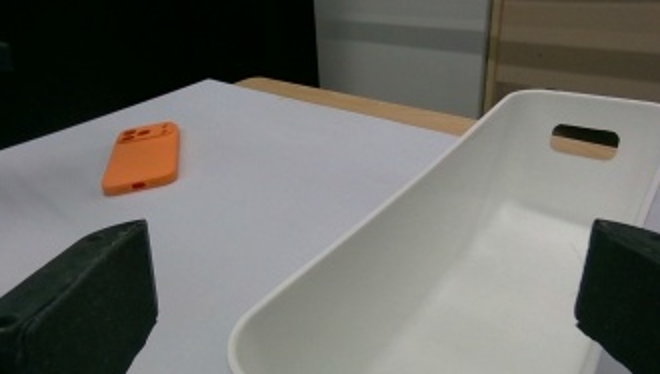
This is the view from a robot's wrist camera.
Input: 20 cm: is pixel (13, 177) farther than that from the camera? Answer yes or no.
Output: Yes.
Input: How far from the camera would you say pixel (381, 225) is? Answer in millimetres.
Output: 196 mm.
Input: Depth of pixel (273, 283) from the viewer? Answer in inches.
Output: Pixel (273, 283) sits about 11.6 in away.
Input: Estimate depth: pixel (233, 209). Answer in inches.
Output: Close to 15.2 in.
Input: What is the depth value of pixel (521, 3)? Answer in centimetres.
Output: Close to 132.0 cm.
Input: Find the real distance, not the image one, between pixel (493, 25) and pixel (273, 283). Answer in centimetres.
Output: Looks like 135.9 cm.
